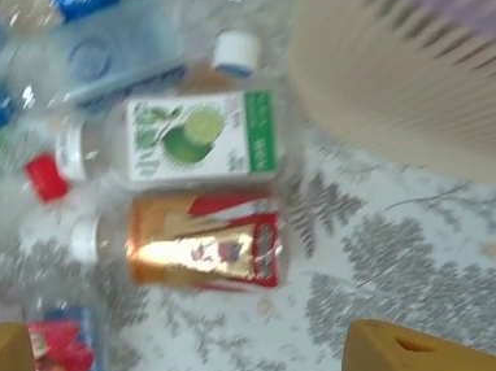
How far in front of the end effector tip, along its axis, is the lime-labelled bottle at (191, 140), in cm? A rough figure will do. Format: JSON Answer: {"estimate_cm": 23}
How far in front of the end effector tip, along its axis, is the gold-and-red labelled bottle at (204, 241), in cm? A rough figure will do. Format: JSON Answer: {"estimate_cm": 18}
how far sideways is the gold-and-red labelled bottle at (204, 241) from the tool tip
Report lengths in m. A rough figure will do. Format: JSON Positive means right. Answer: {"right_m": 0.01}
